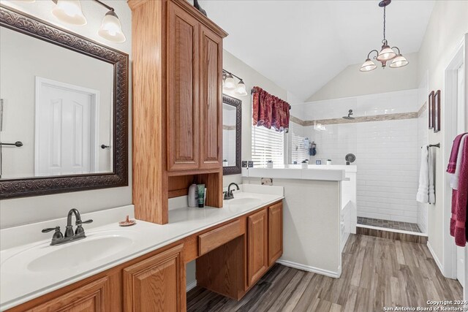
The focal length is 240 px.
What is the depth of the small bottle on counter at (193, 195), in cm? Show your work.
Edge pixels: (192, 183), (192, 207)
Physical size ≈ 21.9 cm
Apparent size = 207 − 183 = 24 px
Distance = focal length × physical size ÷ apparent size = 240 × 21.9 ÷ 24 = 219.0 cm
